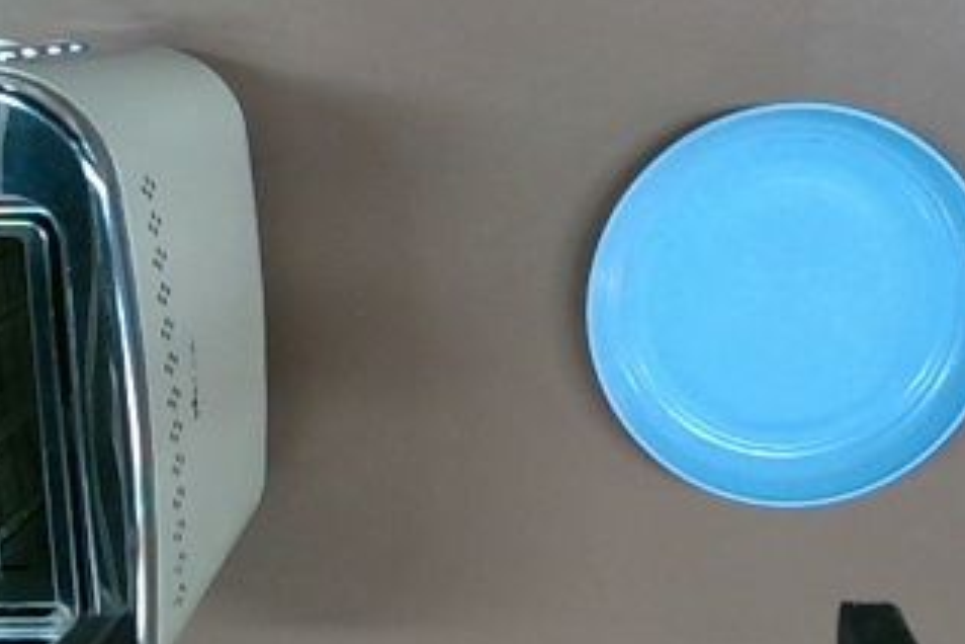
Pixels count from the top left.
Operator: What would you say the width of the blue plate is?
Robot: 198 millimeters
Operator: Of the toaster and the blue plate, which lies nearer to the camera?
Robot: the toaster
